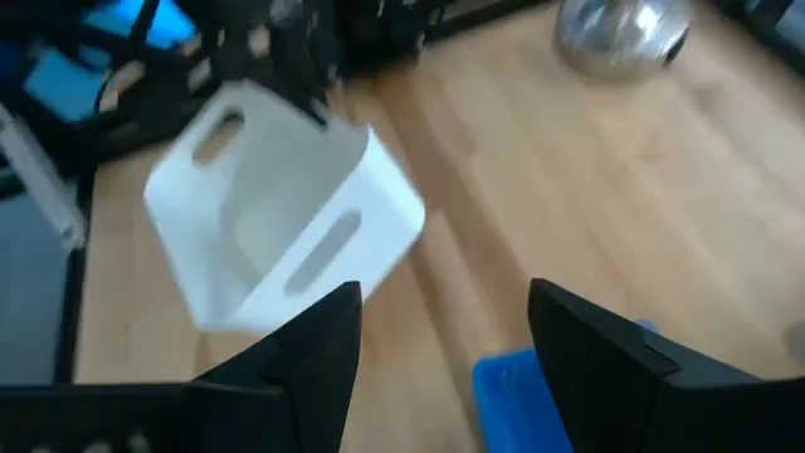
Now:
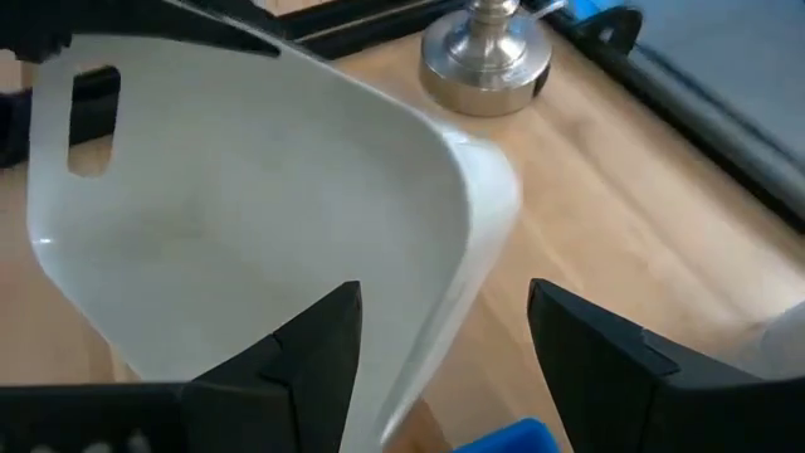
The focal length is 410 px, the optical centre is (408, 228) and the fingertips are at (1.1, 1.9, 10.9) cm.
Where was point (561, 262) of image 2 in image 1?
[679, 223]
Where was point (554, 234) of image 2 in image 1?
[674, 197]
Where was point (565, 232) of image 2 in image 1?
[686, 196]
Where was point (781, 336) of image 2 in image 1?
out of view
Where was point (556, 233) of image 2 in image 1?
[676, 196]
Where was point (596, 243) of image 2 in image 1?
[718, 207]
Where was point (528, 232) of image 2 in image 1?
[648, 194]
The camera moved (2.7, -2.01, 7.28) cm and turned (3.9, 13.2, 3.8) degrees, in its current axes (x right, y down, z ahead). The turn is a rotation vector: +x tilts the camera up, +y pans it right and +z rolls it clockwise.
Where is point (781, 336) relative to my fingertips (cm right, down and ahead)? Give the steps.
Same point in image 1: out of view, so can't triangulate
Estimated depth ≈ 24.6 cm
Right of the camera ≈ 22.7 cm
Down from the camera ≈ 6.6 cm
Offset = (right, down, depth) - fingertips = (22.7, 6.6, 24.6) - (1.1, 1.9, 10.9) = (21.6, 4.7, 13.7) cm
If I closed now, would that point be between the fingertips? no
